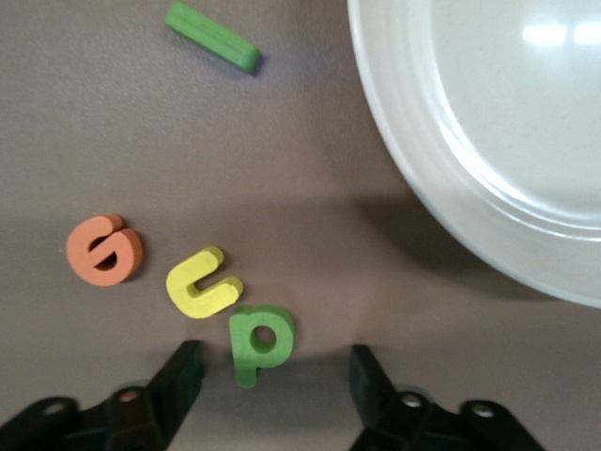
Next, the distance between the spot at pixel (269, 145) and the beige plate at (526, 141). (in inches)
3.5
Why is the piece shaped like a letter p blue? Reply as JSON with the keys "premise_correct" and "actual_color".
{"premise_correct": false, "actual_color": "green"}
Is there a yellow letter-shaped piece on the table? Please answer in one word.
Yes
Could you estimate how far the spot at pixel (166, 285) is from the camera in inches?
5.7
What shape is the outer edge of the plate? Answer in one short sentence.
The plate's outer edge is round.
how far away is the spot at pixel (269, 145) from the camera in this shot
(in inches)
5.2
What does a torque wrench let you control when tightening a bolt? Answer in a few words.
The tightening torque applied
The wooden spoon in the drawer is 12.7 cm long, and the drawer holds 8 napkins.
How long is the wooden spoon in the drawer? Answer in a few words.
12.7 cm long
